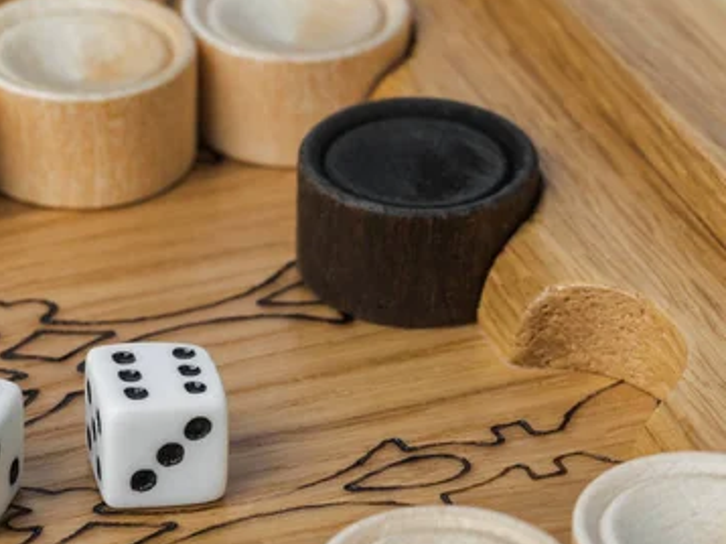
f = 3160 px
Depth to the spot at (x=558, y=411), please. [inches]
about 13.8 in
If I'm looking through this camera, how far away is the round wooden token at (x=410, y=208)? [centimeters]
about 35.7 cm
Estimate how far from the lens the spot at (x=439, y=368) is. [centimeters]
about 35.9 cm
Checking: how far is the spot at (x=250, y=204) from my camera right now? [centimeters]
about 39.1 cm
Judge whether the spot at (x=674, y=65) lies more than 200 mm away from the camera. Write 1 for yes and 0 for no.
1
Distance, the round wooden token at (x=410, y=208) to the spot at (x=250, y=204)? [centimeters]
about 3.8 cm
